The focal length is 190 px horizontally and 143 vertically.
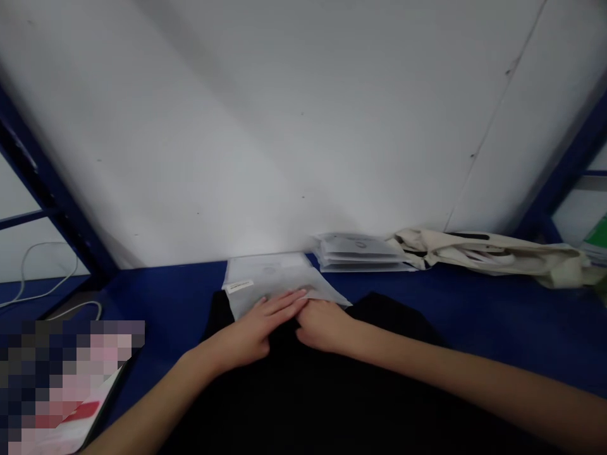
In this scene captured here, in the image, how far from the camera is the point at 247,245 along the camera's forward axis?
48.7 centimetres

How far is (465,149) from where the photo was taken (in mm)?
525

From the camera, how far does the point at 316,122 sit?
0.39 meters

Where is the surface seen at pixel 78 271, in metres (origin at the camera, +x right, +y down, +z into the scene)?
(-0.528, 0.140, 0.364)

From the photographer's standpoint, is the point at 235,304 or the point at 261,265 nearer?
the point at 235,304

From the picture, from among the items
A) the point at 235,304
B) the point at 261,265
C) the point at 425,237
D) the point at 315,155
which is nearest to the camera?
the point at 235,304

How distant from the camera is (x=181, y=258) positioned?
1.485ft

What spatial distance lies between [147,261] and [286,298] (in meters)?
0.40

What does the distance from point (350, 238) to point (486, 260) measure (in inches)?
10.75

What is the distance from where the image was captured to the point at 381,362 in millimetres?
219

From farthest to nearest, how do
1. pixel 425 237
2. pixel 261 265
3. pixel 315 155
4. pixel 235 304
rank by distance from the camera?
1. pixel 425 237
2. pixel 261 265
3. pixel 315 155
4. pixel 235 304

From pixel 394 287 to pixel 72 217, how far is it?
702 millimetres

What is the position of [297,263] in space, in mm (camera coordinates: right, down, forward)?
(-18, 112, 475)

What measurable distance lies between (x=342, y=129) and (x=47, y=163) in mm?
575

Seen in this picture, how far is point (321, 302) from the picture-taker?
296 millimetres

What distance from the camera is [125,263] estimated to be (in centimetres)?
41.5

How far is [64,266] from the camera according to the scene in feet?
1.19

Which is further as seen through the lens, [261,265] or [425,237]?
[425,237]

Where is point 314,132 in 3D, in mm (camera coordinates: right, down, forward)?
(19, -251, 395)

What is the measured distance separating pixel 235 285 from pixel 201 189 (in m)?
0.27

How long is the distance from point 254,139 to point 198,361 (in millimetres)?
457

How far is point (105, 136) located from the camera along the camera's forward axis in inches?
11.06
